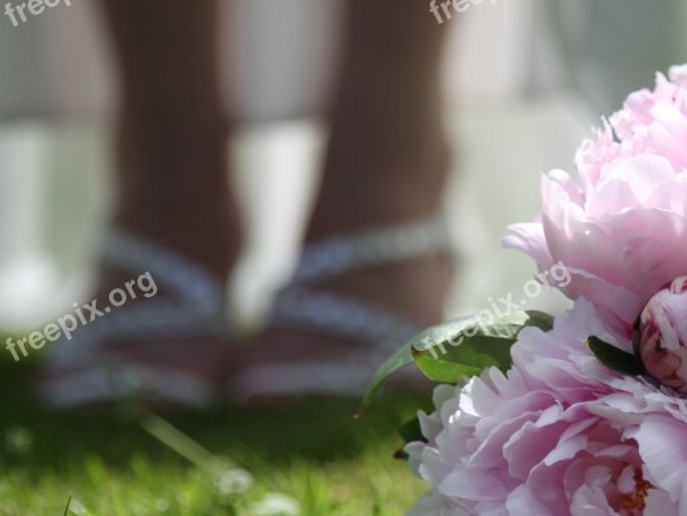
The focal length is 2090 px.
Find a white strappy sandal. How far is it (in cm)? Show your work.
Pixel: (342, 312)
Endpoints: (252, 400), (438, 214)
Size in pixels = √((438 − 252)² + (400 − 214)²) = 263 px
Actual size ≈ 13.9 cm
Distance from the camera = focal length × actual size / size in pixels = 2090 × 13.9 / 263 = 110.5 cm
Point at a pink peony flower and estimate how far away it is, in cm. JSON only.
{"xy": [615, 506], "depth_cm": 62.4}
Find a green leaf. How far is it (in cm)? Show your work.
Pixel: (459, 336)
Endpoints: (370, 379), (546, 314)
Size in pixels = √((546 − 370)² + (379 − 314)²) = 188 px
Actual size ≈ 5.9 cm
Distance from the camera = focal length × actual size / size in pixels = 2090 × 5.9 / 188 = 65.6 cm
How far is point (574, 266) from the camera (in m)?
0.638
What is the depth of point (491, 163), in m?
1.207
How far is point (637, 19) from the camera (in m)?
1.115
